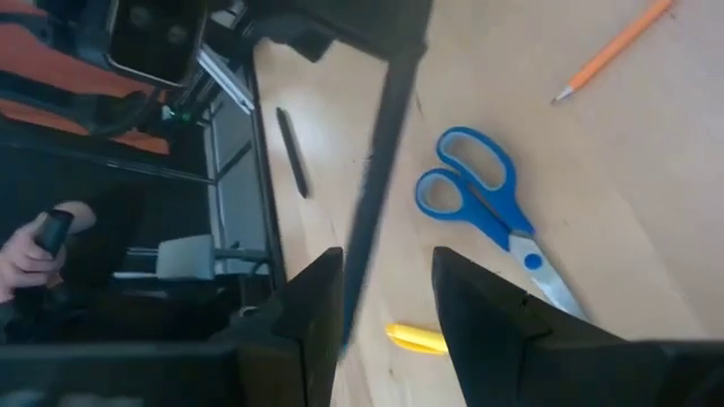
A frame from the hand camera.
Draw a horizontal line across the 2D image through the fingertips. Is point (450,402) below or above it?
Below

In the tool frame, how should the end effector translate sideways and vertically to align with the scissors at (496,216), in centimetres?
8.3 centimetres to the right, then 4.3 centimetres down

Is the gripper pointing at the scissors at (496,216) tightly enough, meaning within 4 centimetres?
No

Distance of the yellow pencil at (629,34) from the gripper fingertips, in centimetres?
Approx. 22.2 centimetres

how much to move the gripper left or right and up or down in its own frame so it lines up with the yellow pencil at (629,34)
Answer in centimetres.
15.1 centimetres to the right, then 7.4 centimetres up

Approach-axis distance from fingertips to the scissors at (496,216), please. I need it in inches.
Approx. 5.6 inches

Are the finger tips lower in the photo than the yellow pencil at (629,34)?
Yes

